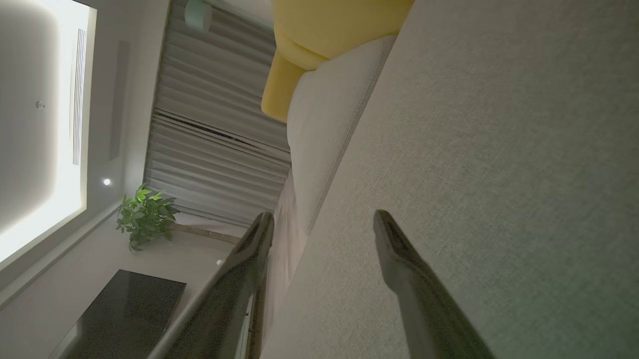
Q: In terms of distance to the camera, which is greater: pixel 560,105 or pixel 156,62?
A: pixel 156,62
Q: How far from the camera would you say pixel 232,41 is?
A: 3.15m
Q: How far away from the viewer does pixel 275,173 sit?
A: 3.95m
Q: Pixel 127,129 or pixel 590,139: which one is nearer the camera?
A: pixel 590,139
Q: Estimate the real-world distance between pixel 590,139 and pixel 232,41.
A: 3.87m
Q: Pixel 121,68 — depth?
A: 2.86m
